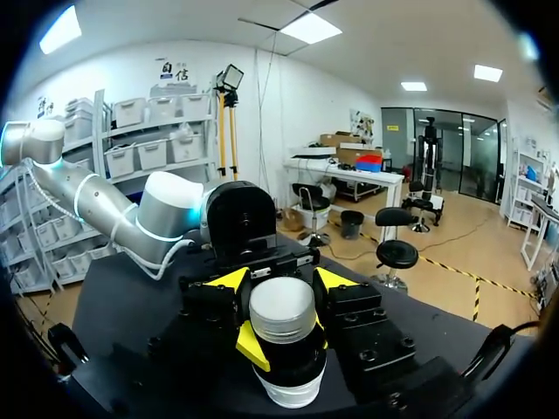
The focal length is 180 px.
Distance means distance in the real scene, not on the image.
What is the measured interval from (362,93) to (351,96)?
0.664 meters

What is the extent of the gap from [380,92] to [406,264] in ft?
15.752

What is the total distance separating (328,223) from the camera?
2.395 meters

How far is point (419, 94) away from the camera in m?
3.164

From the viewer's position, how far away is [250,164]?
7.820 feet

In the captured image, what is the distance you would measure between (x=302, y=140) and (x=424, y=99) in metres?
4.193

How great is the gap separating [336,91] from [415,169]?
118.73 inches

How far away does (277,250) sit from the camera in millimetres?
186

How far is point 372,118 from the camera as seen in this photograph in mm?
4195

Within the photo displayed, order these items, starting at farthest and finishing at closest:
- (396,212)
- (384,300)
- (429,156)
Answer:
(429,156), (396,212), (384,300)

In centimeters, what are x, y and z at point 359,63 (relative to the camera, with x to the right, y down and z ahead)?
(136.3, -263.5, 235.7)

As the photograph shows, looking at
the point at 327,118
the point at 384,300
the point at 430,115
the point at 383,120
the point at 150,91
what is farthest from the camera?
the point at 383,120

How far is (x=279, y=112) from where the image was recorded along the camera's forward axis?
2.450 meters

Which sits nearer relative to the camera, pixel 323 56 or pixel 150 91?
pixel 150 91

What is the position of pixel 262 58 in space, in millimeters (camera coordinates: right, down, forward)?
(-320, -2202, 2019)

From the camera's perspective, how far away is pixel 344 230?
199.8 centimetres

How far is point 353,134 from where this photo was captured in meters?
3.523

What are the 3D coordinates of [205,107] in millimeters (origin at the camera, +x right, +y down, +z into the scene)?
(-756, -967, 1465)

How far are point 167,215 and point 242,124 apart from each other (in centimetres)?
223.7

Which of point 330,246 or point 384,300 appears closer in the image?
point 384,300

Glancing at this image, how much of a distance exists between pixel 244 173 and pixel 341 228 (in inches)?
55.44

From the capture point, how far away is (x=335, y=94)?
3.125 meters

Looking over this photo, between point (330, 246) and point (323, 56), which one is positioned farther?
point (323, 56)
